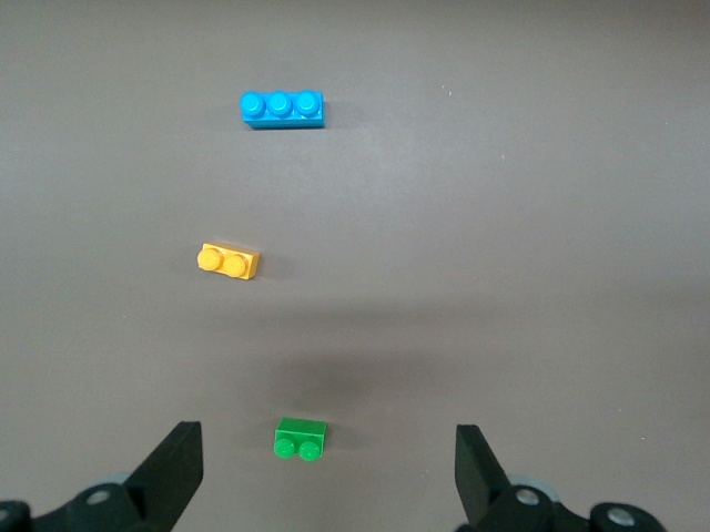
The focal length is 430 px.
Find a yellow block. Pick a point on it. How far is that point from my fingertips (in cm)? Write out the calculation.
Where the fingertips would meet: at (331, 433), depth ≈ 16.4 cm
Yellow block: at (225, 259), depth ≈ 51.4 cm
Ahead = object depth − fingertip depth = 51.4 − 16.4 = 35.0 cm
Right of the fingertips ≈ -14.8 cm
Down from the fingertips ≈ -7.5 cm
Straight-line distance = √(ahead² + right² + down²) = √(35.0² + (-14.8)² + (-7.5)²) = 38.7 cm
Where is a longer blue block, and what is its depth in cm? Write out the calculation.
Position in the image: (280, 110)
Edges: (242, 110), (324, 108)
Apparent size = √((324 − 242)² + (110 − 108)²) = 82 px
True size ≈ 9.4 cm
Distance from the camera = focal length × true size ÷ apparent size = 430 × 9.4 ÷ 82 = 49.3 cm
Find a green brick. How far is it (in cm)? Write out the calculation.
Position in the image: (300, 437)
Edges: (276, 437), (324, 442)
Apparent size = √((324 − 276)² + (442 − 437)²) = 48 px
True size ≈ 6.2 cm
Distance from the camera = focal length × true size ÷ apparent size = 430 × 6.2 ÷ 48 = 55.5 cm
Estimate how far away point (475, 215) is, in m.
0.55
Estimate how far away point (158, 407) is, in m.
0.58
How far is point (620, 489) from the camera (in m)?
0.60
